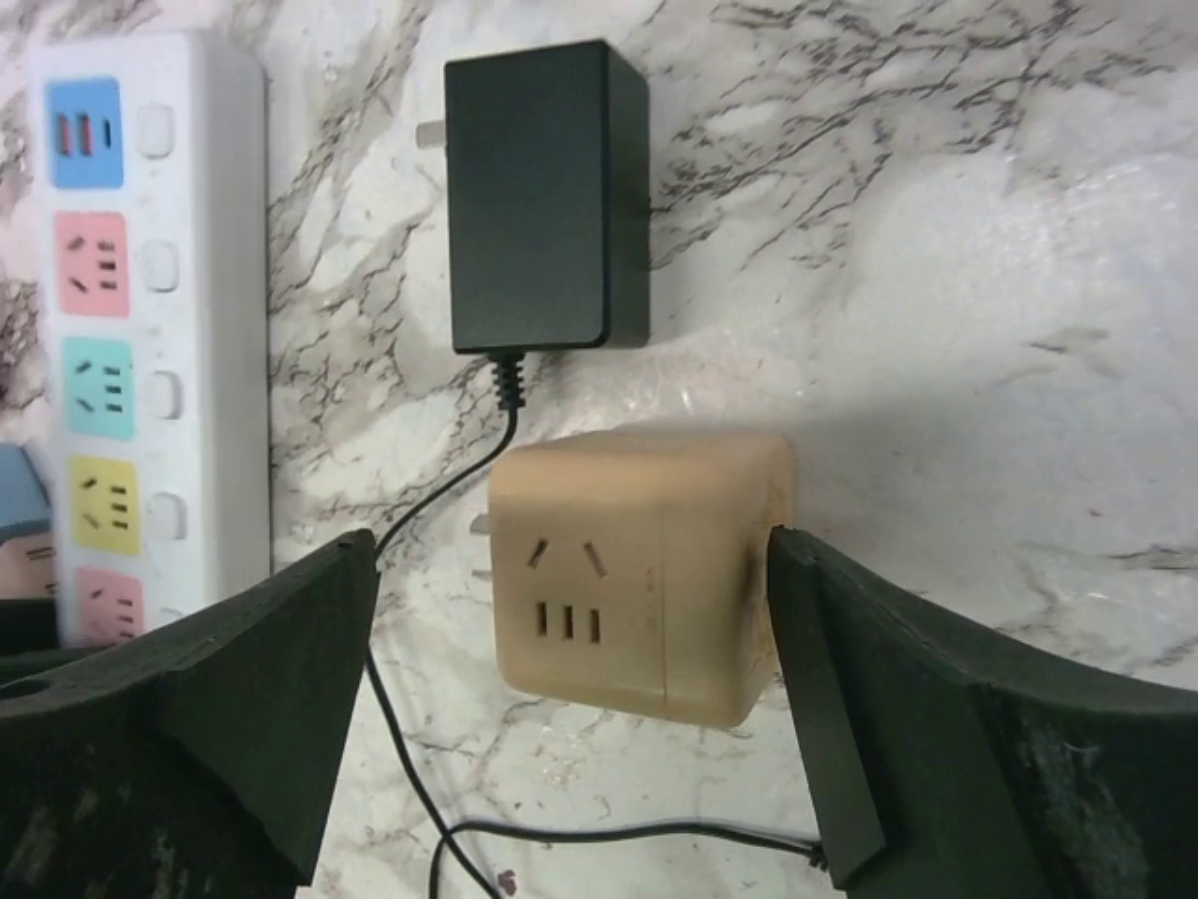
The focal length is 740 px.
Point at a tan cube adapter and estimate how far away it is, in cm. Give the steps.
Pixel: (629, 534)
Edge pixels: (493, 576), (765, 580)
Size in pixels = sqrt((765 - 493)**2 + (580 - 576)**2) = 272 px
Actual size ~ 5.9 cm
Depth = focal length * actual size / size in pixels = 740 * 5.9 / 272 = 16.1 cm
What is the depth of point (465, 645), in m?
0.242
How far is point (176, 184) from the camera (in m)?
0.233
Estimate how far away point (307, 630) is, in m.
0.114
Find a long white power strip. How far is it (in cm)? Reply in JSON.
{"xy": [146, 122], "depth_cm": 23.3}
